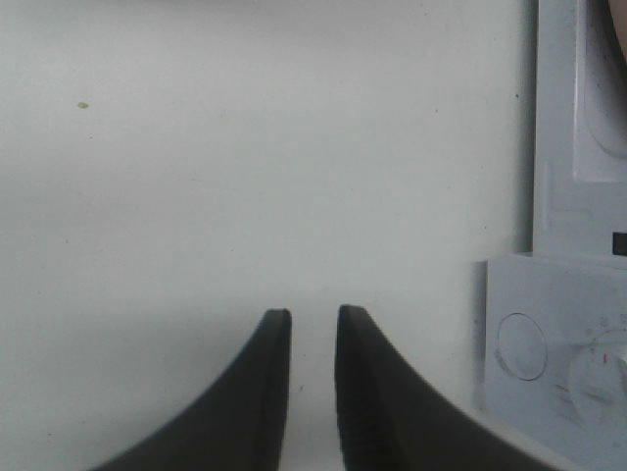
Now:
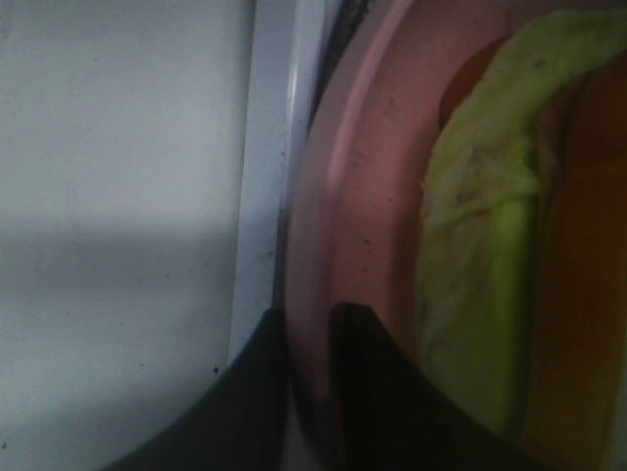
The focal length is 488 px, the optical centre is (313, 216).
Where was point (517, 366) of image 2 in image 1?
out of view
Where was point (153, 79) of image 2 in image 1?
out of view
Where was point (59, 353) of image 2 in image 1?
[453, 57]
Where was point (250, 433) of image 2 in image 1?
on the gripper
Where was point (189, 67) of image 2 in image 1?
out of view
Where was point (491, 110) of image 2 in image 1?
out of view
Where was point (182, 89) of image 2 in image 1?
out of view
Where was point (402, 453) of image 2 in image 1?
on the gripper
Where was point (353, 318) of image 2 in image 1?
on the gripper
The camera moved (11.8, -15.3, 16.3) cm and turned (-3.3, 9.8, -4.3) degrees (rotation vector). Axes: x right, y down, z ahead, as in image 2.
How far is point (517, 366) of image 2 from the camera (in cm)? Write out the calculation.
Same point in image 1: out of view, so can't triangulate
Depth by eye ~ 12.4 cm
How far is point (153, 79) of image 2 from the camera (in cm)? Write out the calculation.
Same point in image 1: out of view, so can't triangulate
Depth by eye ~ 15.2 cm
